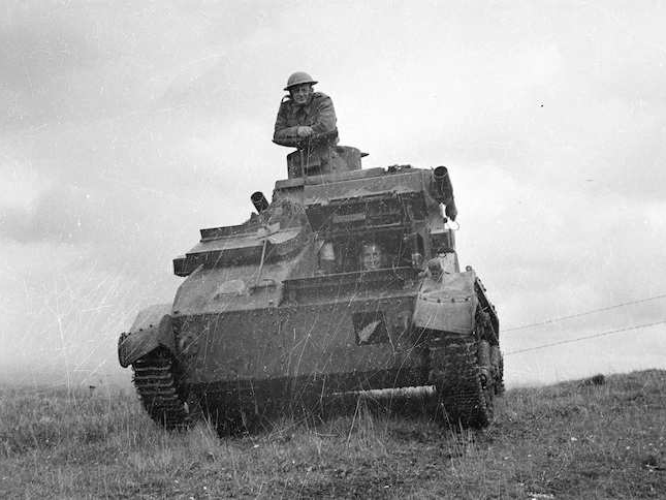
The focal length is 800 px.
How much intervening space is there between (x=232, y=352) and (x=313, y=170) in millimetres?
3406

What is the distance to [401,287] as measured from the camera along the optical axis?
7.42 metres

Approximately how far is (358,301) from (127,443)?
2.60 m

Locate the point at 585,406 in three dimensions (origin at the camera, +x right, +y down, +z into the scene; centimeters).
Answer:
(279, 173, 879)

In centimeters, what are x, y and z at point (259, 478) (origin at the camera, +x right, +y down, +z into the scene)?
(-51, 160, 561)

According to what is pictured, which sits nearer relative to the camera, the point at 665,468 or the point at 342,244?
the point at 665,468

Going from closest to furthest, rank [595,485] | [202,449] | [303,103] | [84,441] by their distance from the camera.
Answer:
[595,485] < [202,449] < [84,441] < [303,103]

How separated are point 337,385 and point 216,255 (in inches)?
79.5

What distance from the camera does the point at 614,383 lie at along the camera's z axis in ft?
36.5

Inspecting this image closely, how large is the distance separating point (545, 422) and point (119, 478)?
4175 mm

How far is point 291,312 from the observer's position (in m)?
7.34

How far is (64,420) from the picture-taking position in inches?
370

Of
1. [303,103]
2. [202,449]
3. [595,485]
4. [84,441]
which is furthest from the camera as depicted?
[303,103]

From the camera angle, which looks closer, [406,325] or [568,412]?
[406,325]

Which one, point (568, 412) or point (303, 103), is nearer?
point (568, 412)

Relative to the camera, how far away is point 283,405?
8.17 meters

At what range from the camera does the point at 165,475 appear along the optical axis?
6018 millimetres

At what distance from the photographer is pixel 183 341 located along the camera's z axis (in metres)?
7.56

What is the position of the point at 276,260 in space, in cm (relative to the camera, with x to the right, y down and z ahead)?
(-59, 11, 830)

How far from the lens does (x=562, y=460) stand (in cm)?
583

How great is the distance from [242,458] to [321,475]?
98 centimetres

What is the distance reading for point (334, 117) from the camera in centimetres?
1015

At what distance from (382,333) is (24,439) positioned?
13.1ft
